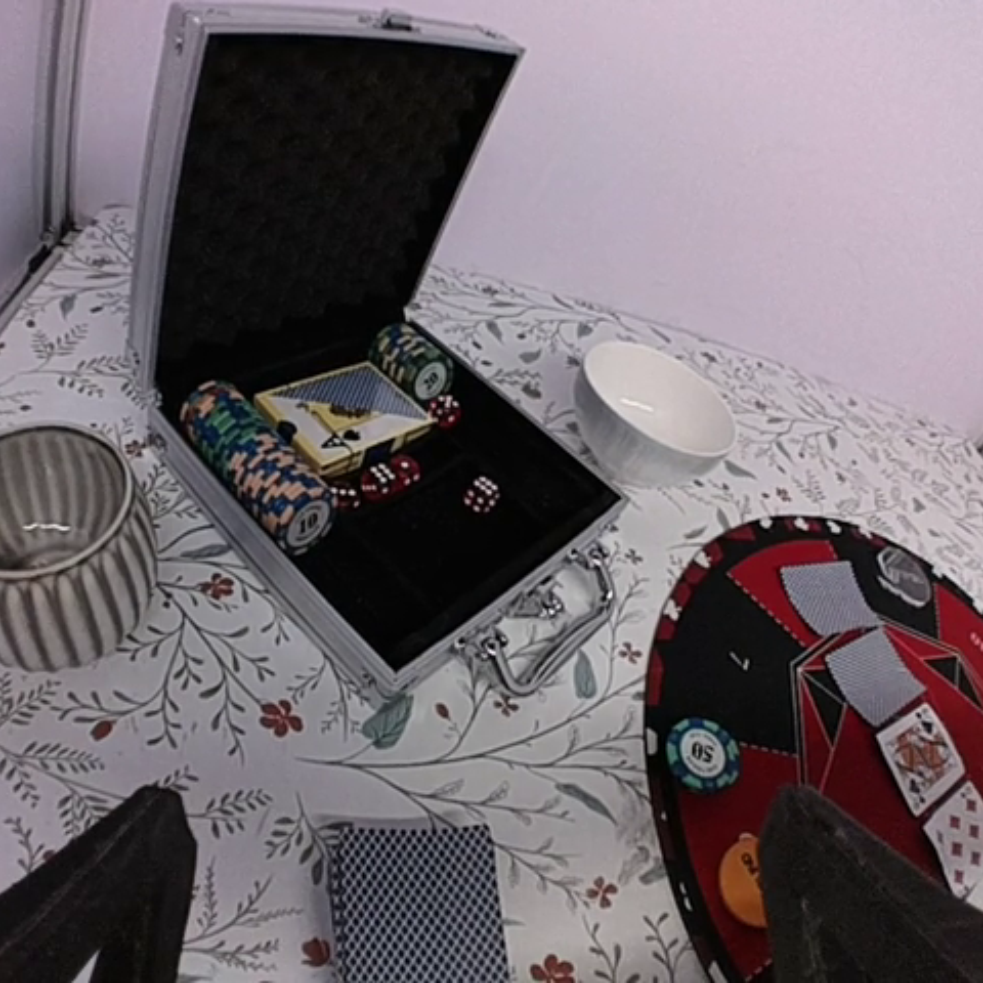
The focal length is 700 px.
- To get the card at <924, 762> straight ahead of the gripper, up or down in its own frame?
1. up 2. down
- 2.
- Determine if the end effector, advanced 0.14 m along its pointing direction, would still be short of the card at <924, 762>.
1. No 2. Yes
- 2.
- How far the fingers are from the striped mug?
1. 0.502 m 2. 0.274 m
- 2.
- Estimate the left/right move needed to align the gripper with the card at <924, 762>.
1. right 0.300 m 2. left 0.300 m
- 1.
